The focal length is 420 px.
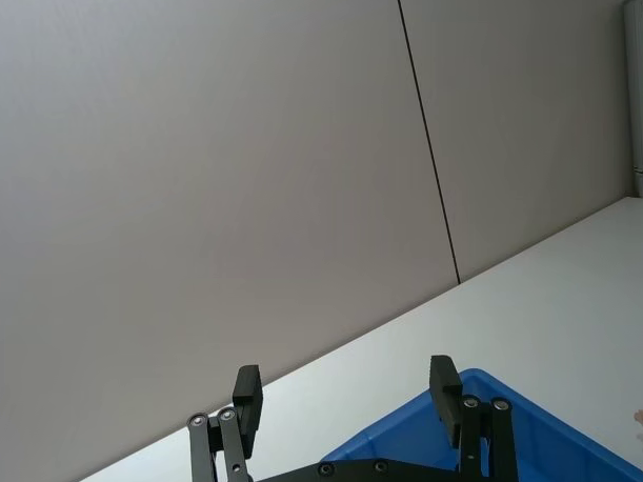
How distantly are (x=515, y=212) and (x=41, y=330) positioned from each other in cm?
69.8

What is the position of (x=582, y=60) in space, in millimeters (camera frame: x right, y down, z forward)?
(442, -305, 688)

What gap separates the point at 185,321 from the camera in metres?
0.517

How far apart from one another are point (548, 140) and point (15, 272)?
0.783 meters

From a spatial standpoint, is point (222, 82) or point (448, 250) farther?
point (448, 250)

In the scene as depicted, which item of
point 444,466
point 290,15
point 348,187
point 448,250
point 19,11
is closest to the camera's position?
point 444,466

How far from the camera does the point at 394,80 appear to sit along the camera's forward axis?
0.573 metres

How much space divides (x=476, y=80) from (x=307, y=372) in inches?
19.54

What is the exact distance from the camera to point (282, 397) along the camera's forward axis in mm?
537

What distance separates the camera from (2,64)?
0.404 m

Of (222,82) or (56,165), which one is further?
(222,82)

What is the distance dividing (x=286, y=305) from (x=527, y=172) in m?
0.461

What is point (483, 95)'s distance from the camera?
24.86 inches

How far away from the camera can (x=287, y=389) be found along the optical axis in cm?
54.8

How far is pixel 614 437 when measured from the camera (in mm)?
356

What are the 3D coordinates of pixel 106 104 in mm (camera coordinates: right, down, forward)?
(-232, -148, 444)

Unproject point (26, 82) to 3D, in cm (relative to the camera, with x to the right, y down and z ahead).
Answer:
(-29.8, -16.0, 41.4)

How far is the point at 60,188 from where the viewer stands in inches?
17.35

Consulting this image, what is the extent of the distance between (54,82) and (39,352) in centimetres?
29.1

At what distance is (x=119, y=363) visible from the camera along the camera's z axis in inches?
19.41

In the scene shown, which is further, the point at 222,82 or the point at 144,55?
the point at 222,82

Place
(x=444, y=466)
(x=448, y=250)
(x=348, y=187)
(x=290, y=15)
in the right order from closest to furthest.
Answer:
(x=444, y=466), (x=290, y=15), (x=348, y=187), (x=448, y=250)

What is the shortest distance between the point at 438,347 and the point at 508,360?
0.294 feet
